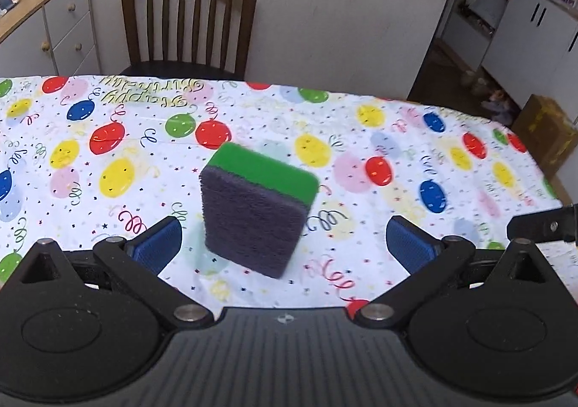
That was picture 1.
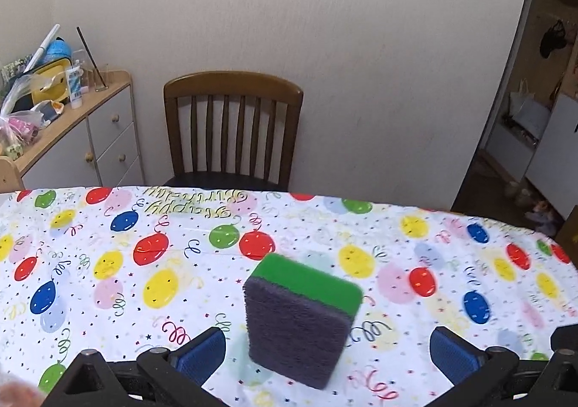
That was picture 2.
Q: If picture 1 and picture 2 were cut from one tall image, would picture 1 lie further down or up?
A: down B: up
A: A
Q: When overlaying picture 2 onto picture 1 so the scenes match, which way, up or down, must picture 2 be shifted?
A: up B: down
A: A
